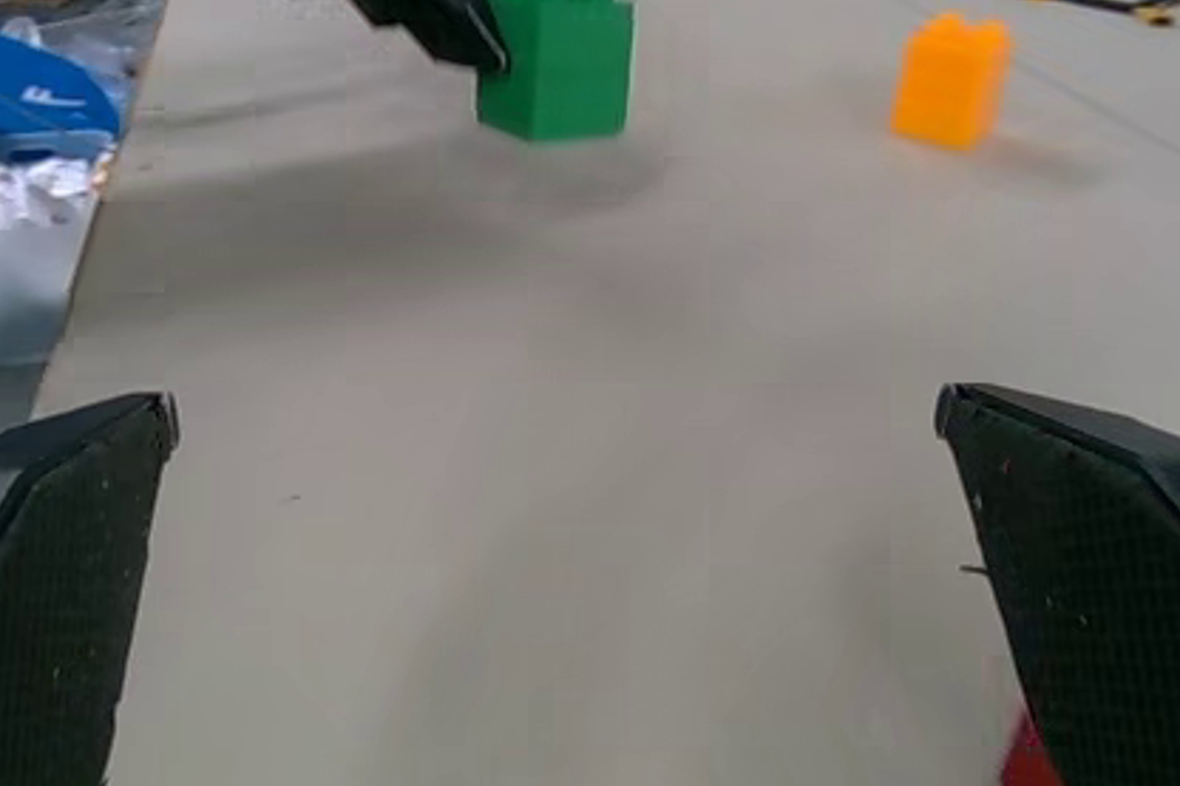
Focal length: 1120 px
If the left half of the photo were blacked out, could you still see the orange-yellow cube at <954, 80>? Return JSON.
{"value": "yes"}

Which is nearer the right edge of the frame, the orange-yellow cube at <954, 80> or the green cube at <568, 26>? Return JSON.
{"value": "the orange-yellow cube"}

